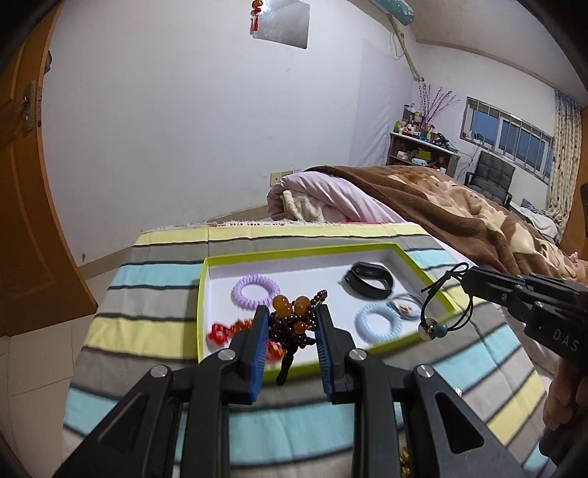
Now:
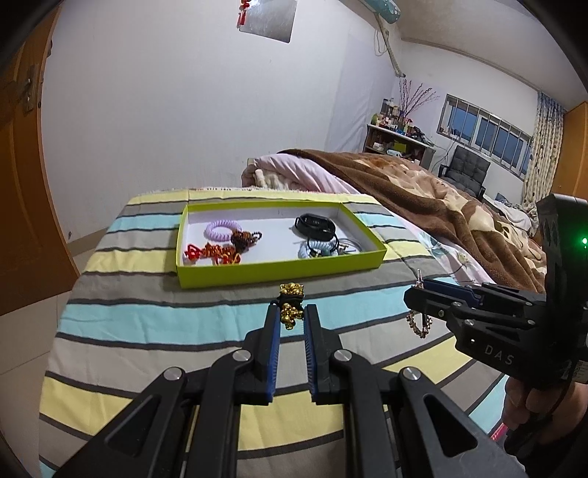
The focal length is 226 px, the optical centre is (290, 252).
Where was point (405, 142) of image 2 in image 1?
[430, 150]
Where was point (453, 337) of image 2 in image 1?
[510, 401]
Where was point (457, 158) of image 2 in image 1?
[482, 164]
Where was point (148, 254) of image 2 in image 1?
[161, 328]
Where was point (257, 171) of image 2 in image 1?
[285, 192]
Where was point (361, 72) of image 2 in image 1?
[380, 78]
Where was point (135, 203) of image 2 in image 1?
[144, 244]
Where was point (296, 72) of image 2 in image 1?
[315, 80]
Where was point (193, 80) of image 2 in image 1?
[207, 92]
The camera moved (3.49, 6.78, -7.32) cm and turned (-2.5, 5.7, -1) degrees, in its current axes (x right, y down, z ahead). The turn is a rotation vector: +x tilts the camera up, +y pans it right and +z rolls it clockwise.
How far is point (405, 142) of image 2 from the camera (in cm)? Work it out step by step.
Same point in image 1: (430, 150)
Lens distortion: too large to triangulate
Estimated depth ~ 209.1 cm
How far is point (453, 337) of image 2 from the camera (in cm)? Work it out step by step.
Same point in image 1: (510, 401)
Lens distortion: too large to triangulate
Estimated depth ~ 22.9 cm
